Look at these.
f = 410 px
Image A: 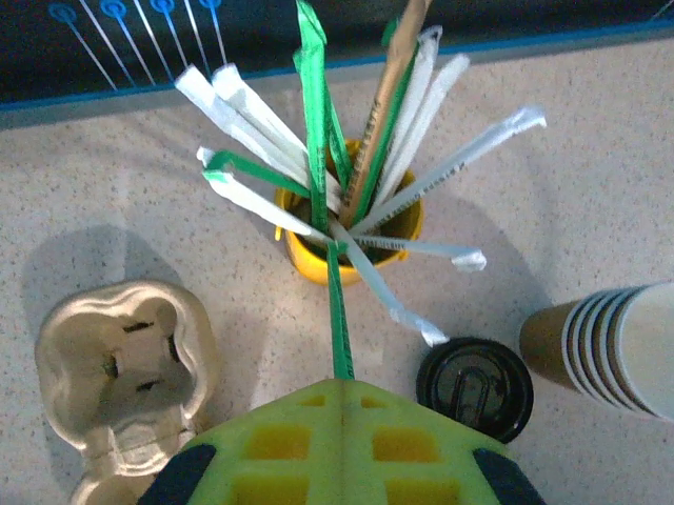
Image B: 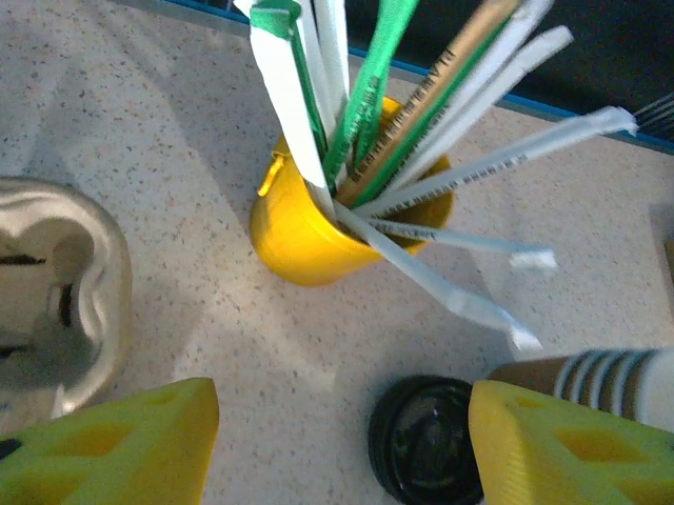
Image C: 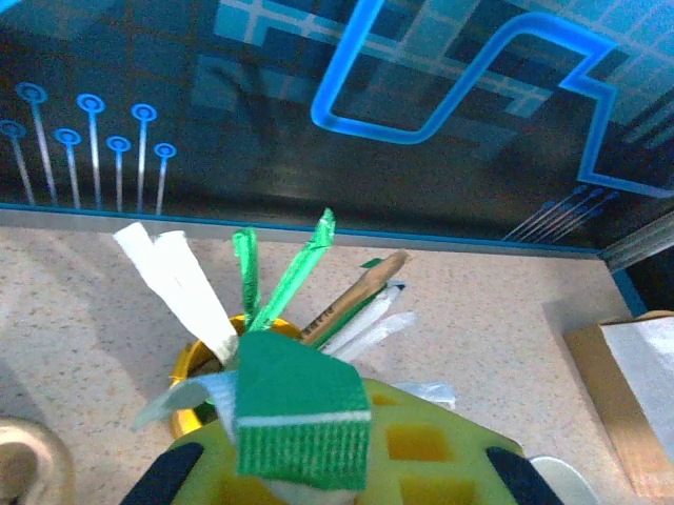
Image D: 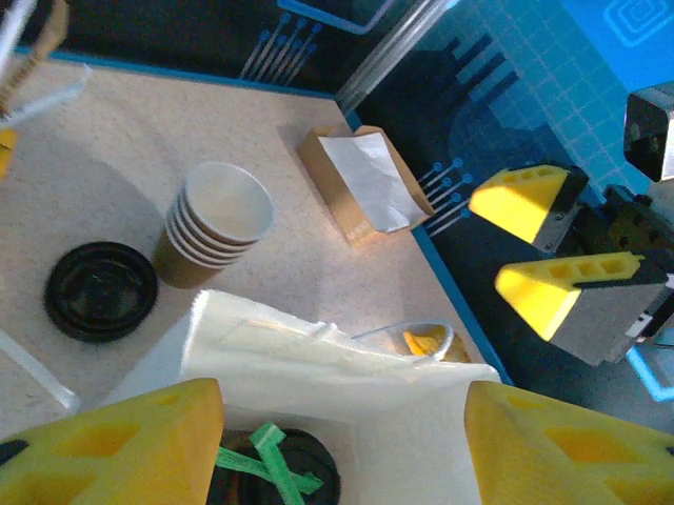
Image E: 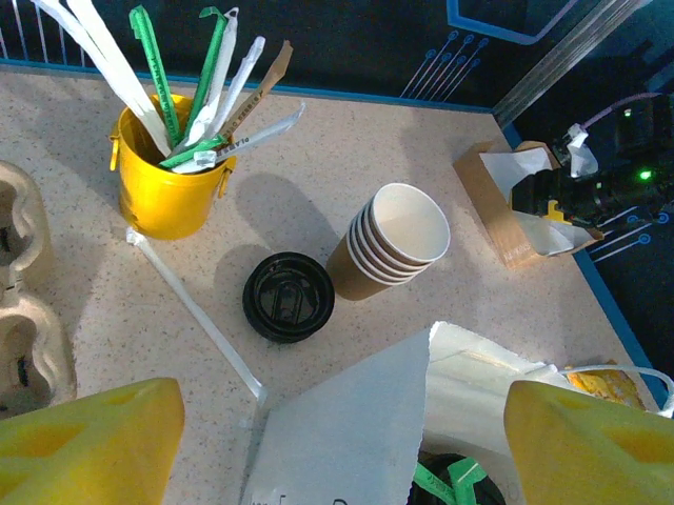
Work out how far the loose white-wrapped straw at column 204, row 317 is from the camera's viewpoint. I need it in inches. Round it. 16 inches
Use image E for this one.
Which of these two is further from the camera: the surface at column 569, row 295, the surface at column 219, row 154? The surface at column 569, row 295
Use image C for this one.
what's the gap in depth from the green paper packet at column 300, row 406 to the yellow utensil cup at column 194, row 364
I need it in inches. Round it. 9 inches
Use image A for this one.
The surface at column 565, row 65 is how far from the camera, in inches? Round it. 18 inches
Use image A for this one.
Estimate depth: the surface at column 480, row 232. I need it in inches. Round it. 16 inches
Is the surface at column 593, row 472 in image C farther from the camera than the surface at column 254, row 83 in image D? No
